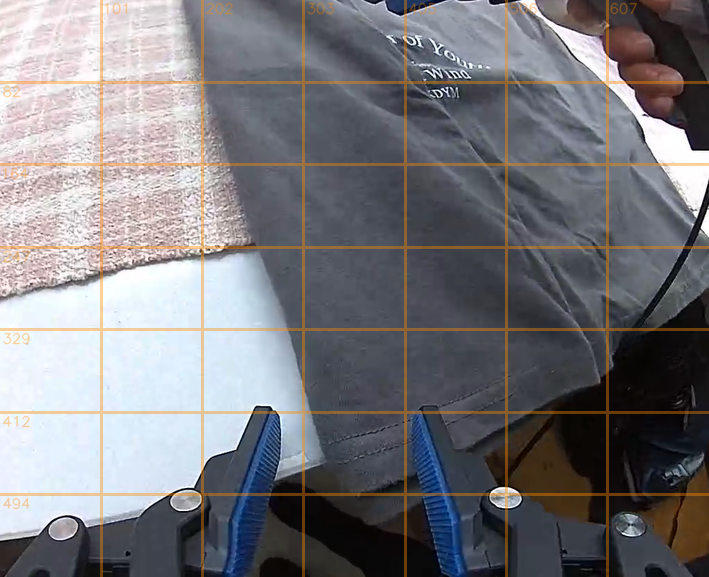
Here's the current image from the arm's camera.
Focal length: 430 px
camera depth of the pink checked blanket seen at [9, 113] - 5.3 inches.
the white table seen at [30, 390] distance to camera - 3.9 inches.
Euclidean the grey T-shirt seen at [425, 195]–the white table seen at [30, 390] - 6.5 inches.
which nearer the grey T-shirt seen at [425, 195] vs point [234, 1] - The grey T-shirt seen at [425, 195].
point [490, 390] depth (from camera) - 5.8 inches.
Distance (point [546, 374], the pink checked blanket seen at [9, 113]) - 10.4 inches.
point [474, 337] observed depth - 6.1 inches.
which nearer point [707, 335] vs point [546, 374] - Point [546, 374].
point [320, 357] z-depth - 5.2 inches.
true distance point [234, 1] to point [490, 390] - 9.7 inches.
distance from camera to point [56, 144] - 5.4 inches.
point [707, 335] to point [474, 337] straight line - 36.7 inches.
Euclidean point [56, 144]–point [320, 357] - 5.4 inches.
